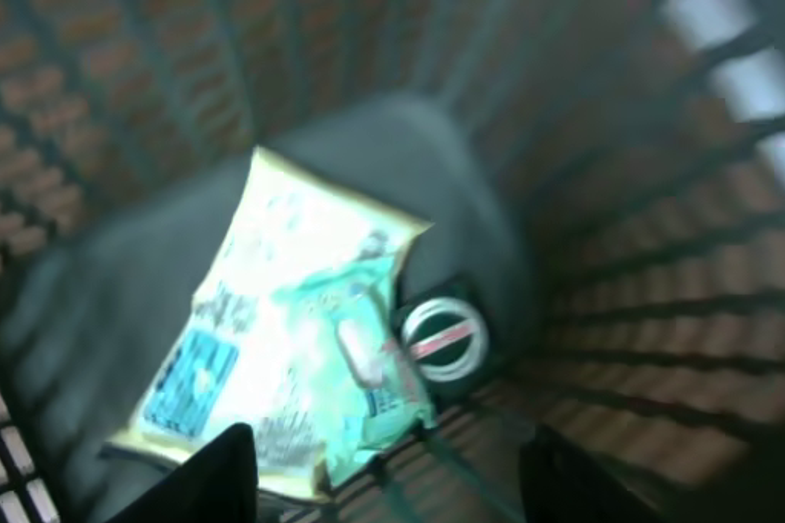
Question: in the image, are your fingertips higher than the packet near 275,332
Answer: No.

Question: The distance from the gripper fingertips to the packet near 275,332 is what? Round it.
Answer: Around 23 cm to the packet near 275,332.

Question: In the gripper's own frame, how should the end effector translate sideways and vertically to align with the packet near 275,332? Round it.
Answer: It's 7 cm left and 10 cm down in the gripper's frame.

